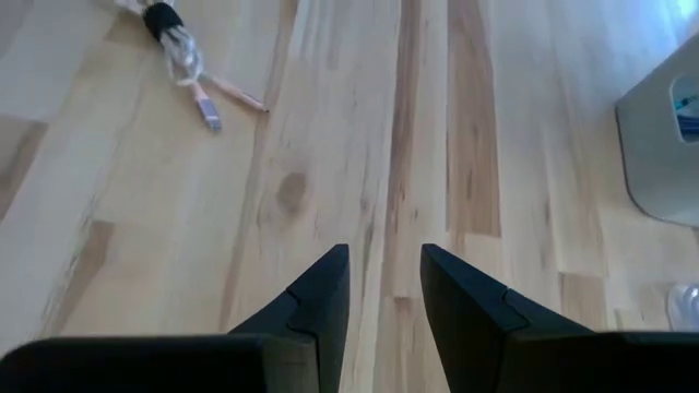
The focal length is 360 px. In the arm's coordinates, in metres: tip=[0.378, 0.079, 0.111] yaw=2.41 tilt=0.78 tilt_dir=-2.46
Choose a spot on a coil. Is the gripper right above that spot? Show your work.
Coil: at (179, 49)
Going straight down, the gripper lands at: (343, 302)
Offset right in the picture: about -0.120 m
Offset up in the picture: about 0.159 m
Picture right, in the arm's axes = (cos(yaw), sin(yaw)) = (cos(2.41), sin(2.41)) = (-0.744, 0.668)
Picture up, in the arm's axes = (-sin(yaw), cos(yaw)) = (-0.668, -0.744)
Move = offset right * picture right + offset up * picture up = -0.120 * (-0.744, 0.668) + 0.159 * (-0.668, -0.744) = (-0.017, -0.198) m
New position = tip + move = (0.378, 0.079) + (-0.017, -0.198) = (0.361, -0.119) m
Length of the move = sqrt((-0.017)^2 + (-0.198)^2) = 0.199 m
Lined up (within 0.02 m)? 0.199 >= 0.02, so no
